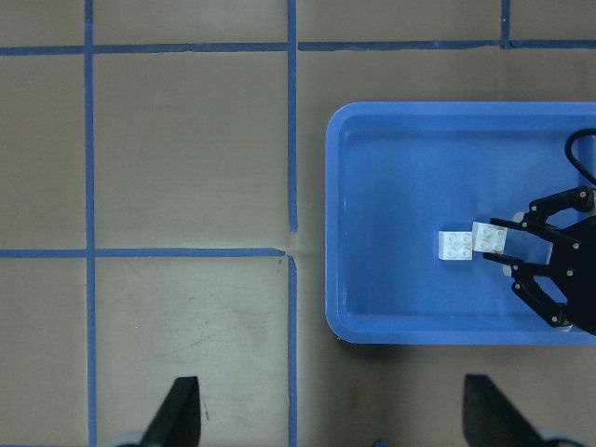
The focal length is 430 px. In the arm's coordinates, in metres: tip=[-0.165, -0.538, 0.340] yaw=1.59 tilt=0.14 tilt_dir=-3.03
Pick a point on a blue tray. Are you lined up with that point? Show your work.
Blue tray: pixel (416, 169)
Spot straight below the gripper: (317, 281)
Gap right in the image ~ 0.117 m
Gap up in the image ~ 0.127 m
Image right, in the arm's axes = (cos(yaw), sin(yaw)) = (cos(1.59), sin(1.59)) = (-0.019, 1.000)
Image up, in the arm's axes = (-sin(yaw), cos(yaw)) = (-1.000, -0.019)
Move = gap right * image right + gap up * image up = 0.117 * (-0.019, 1.000) + 0.127 * (-1.000, -0.019) = (-0.129, 0.115) m
Target = tip + move = (-0.165, -0.538) + (-0.129, 0.115) = (-0.294, -0.423) m
Distance to move = sqrt((-0.129)**2 + 0.115**2) = 0.173 m
Lined up (within 0.02 m)? 0.173 >= 0.02, so no
